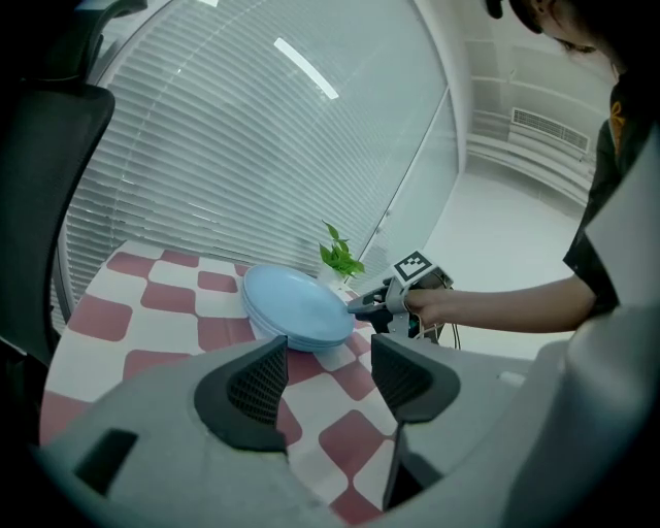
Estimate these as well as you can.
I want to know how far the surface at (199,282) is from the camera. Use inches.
10.1
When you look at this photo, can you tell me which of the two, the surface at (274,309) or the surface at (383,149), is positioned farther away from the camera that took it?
surface at (383,149)
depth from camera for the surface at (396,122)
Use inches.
21.3
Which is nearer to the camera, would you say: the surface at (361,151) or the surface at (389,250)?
surface at (361,151)
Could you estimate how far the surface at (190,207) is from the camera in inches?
11.4
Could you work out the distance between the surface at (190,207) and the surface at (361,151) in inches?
23.5
